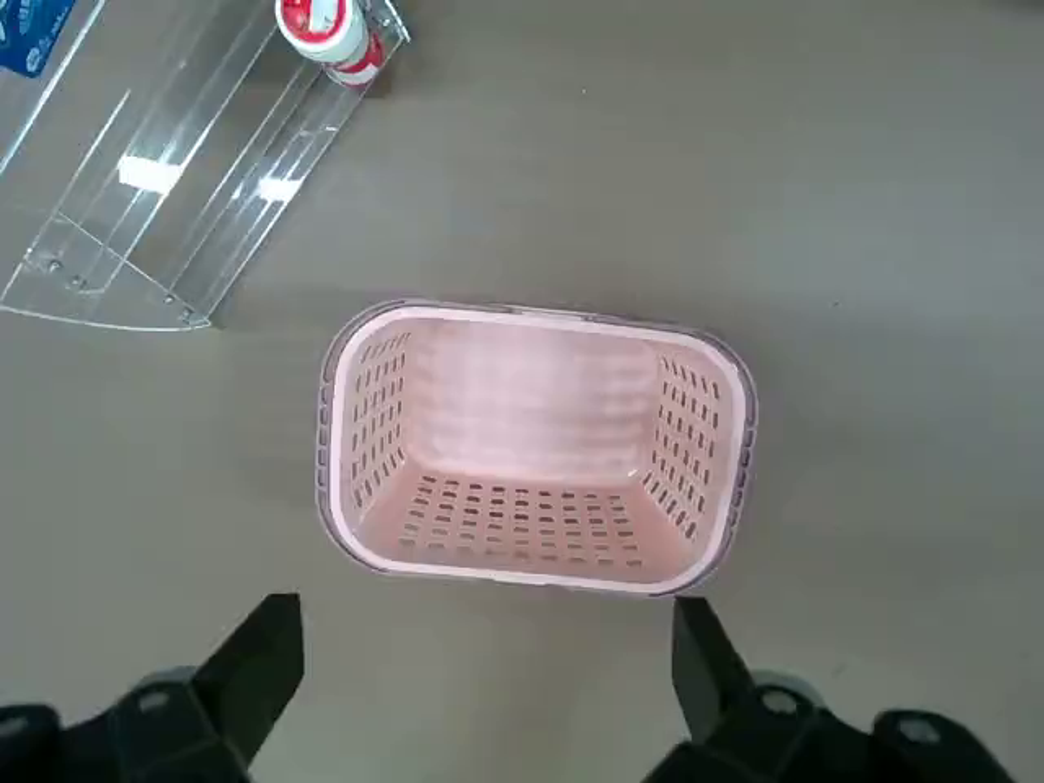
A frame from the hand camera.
The span of the pink basket at pixel x=540, y=472 from edge to edge is 20.0 centimeters.
The depth of the pink basket at pixel x=540, y=472 is 61.7 centimeters.
The estimate for the length of the pink basket at pixel x=540, y=472 is 30.0 centimeters.
